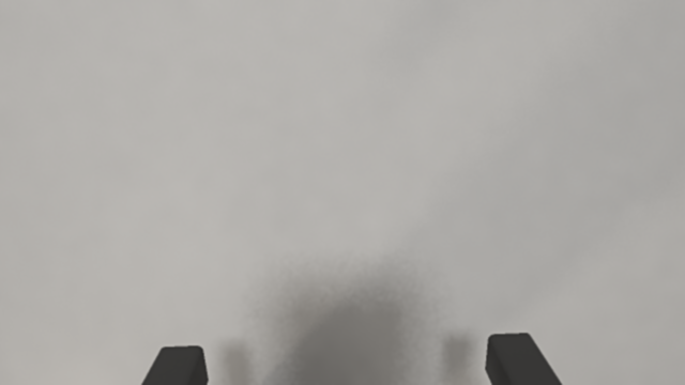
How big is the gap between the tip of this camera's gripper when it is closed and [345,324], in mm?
54

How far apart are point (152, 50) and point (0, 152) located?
0.204 feet

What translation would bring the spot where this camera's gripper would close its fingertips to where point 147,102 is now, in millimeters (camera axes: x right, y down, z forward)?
(-62, -70, 28)

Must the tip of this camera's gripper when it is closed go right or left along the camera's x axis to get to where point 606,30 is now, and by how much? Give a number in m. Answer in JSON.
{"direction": "right", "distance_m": 0.077}

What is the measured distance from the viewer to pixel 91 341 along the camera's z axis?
16.7 cm

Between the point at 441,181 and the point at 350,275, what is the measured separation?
0.046 metres

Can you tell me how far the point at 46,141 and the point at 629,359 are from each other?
0.222 m

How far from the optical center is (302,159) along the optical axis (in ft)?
0.473

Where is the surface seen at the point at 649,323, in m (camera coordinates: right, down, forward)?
(0.114, 0.049, 0.164)

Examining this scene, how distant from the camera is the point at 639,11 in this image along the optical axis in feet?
0.425

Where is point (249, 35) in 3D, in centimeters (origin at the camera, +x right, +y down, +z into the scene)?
(-2.8, -4.7, 13.2)

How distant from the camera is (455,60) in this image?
134 millimetres

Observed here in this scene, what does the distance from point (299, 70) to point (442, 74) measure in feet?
0.144

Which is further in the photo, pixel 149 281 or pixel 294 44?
pixel 149 281

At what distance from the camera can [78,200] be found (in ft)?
0.489

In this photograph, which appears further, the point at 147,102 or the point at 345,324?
the point at 345,324

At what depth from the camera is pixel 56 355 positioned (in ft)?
0.556

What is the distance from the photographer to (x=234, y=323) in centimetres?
16.5

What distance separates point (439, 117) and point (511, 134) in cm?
2.4

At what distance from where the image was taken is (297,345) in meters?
0.168

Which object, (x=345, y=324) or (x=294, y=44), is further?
(x=345, y=324)

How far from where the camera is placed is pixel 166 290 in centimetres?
16.0

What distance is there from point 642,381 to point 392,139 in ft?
0.457

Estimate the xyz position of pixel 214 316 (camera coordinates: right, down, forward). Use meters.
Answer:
(-0.047, 0.046, 0.164)
